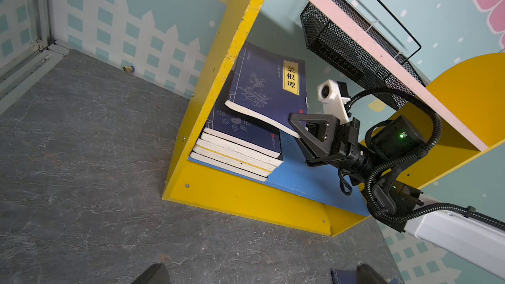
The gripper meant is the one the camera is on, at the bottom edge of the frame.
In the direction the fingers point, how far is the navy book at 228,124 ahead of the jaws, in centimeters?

25 cm

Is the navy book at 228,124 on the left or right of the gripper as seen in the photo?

left

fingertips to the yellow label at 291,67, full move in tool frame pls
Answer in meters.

right 0.07 m, up 0.06 m, forward 0.38 m

